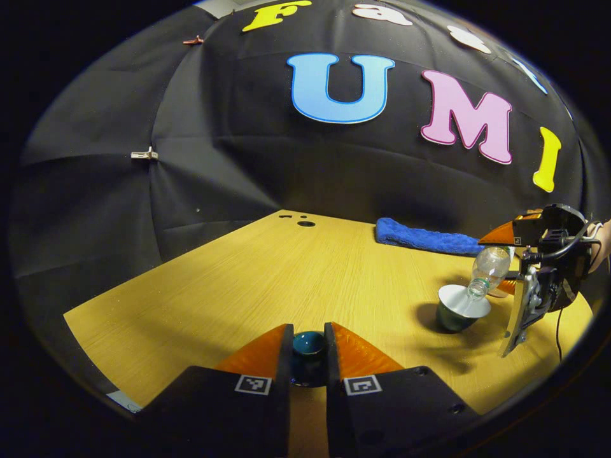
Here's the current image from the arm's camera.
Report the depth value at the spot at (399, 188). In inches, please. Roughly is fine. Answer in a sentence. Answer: Looking through the camera, the spot at (399, 188) is about 22 inches away.
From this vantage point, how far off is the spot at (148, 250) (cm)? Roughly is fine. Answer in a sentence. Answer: The estimated depth of the spot at (148, 250) from the camera is 51 centimetres.
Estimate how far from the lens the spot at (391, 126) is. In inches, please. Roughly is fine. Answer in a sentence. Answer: The spot at (391, 126) sits 19 inches from the camera.
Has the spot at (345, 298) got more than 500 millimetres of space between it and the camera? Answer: No
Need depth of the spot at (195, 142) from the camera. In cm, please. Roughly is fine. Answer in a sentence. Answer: In camera coordinates, the spot at (195, 142) has a depth of 58 centimetres.
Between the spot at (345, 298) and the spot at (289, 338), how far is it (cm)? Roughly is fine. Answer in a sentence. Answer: The distance of the spot at (289, 338) from the spot at (345, 298) is about 16 centimetres.
